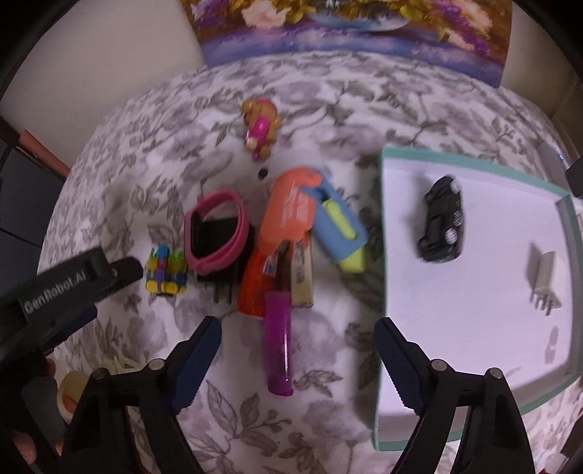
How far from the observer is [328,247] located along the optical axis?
0.155 metres

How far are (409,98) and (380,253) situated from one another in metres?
0.219

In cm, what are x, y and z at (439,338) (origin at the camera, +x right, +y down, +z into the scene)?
(11.2, 6.4, 14.0)

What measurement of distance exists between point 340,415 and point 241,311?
0.113 metres

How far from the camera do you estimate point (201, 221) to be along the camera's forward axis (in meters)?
0.169

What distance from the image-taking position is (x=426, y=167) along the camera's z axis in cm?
16.9

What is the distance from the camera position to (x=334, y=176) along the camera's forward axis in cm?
19.5

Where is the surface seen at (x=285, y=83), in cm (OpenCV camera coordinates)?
(-1.4, -24.8, 25.0)

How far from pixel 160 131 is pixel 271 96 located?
0.662 feet

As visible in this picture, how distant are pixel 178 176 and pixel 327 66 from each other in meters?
0.274

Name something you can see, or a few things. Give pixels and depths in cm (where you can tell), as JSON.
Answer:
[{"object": "orange tube", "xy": [291, 211], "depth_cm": 14.2}, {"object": "small brown-and-pink toy dog", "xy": [261, 127], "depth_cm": 19.1}, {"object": "purple lighter", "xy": [278, 345], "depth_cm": 14.9}, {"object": "white plug adapter", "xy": [543, 279]}, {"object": "black toy car", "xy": [442, 220], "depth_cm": 13.7}, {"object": "pink band", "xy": [215, 229]}]

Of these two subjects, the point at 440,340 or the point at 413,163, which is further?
the point at 413,163

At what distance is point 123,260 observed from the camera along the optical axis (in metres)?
0.120

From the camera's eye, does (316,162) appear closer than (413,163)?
No

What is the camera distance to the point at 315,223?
0.509ft

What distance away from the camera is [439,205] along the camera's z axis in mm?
146

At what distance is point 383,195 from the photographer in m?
0.158

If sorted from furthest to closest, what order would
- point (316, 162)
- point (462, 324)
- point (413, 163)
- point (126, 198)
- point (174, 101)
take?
point (174, 101) > point (126, 198) > point (316, 162) > point (413, 163) > point (462, 324)
